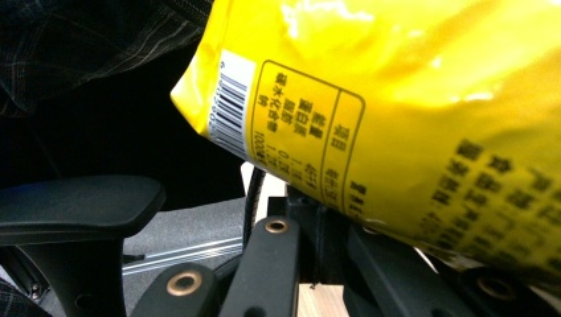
ok so pixel 294,241 and pixel 180,234, which one is further away from the camera in this shot Answer: pixel 180,234
depth check: pixel 195,258 beyond pixel 86,245? Yes or no? Answer: yes
Which is nearer to the camera, would you say: pixel 229,234 or pixel 301,75? Answer: pixel 301,75
Give me the range from the camera to pixel 119,213. [inches] Just the number. Answer: 11.0
